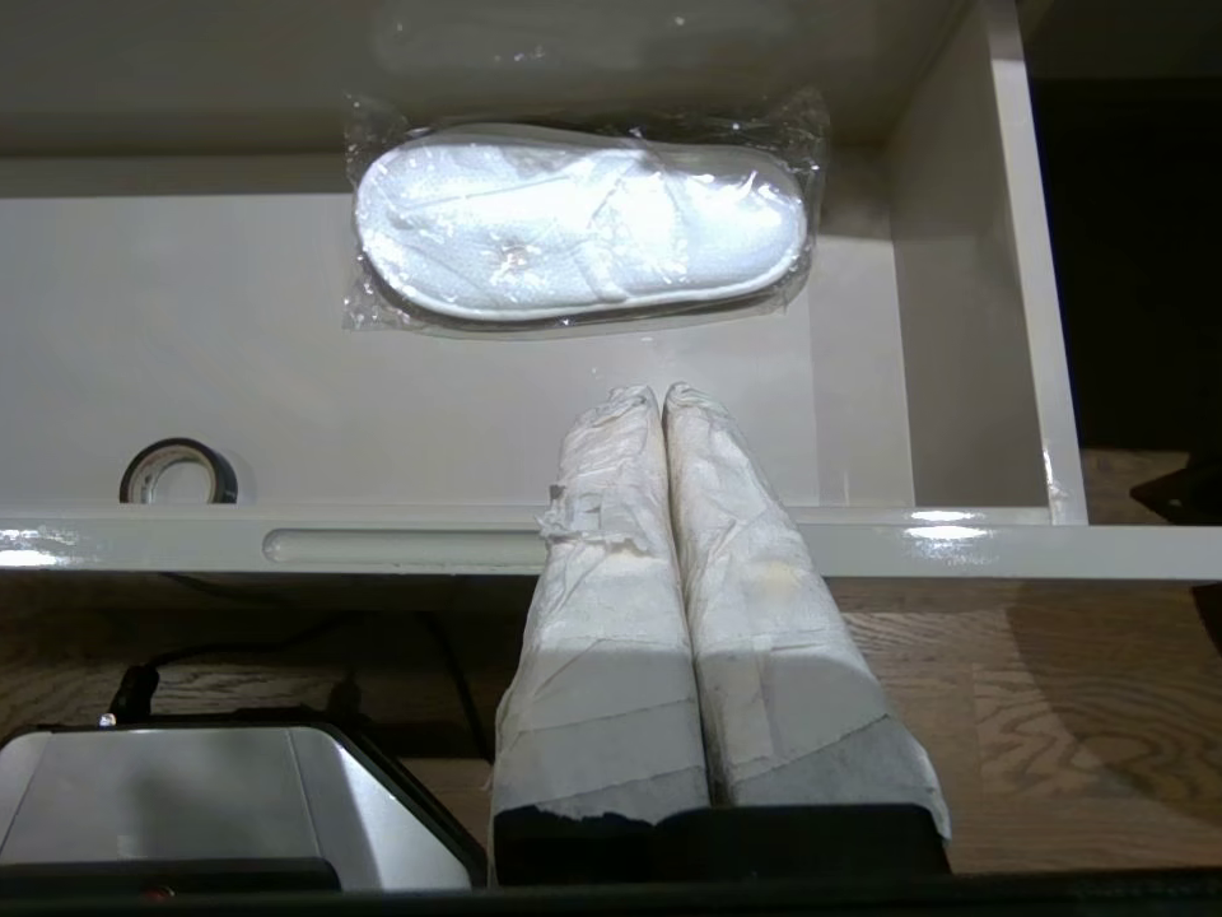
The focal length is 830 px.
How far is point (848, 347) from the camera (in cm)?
51.8
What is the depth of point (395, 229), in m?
0.503
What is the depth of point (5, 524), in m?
0.287
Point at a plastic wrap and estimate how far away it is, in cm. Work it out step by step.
Position in the image: (560, 220)
Opposite edges: (355, 218), (817, 209)
Apparent size = √((817 - 355)² + (218 - 209)²) = 462 px
Real size ≈ 28.3 cm
Distance = focal length × real size / apparent size = 830 × 28.3 / 462 = 50.8 cm
